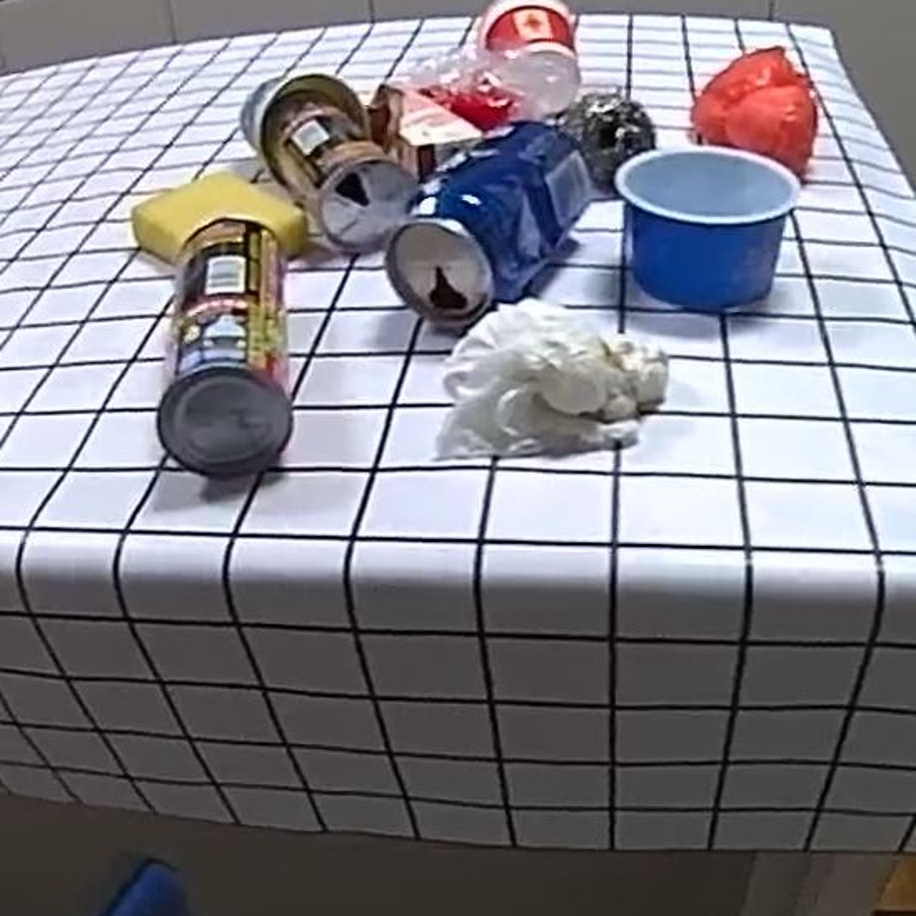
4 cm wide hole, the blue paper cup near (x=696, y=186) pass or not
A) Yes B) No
B)
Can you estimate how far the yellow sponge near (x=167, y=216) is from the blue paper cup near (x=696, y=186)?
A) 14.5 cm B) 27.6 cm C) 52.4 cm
B)
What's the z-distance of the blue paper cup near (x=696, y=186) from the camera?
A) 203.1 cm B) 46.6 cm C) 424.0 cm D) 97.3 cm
B)
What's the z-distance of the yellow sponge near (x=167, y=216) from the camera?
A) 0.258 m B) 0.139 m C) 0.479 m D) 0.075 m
C)
